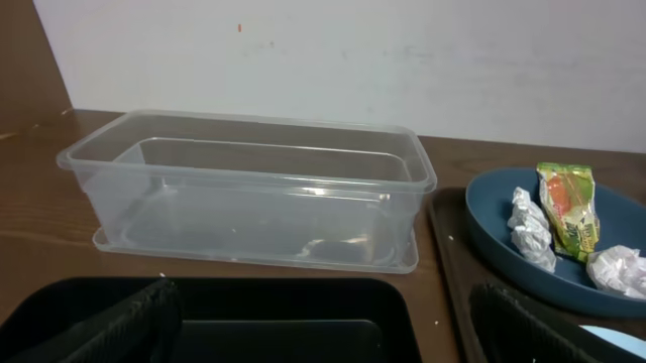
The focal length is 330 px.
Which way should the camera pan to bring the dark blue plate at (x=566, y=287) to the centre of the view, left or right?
right
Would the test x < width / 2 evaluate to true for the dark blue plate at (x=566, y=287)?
no
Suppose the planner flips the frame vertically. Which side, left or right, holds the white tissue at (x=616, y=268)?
right
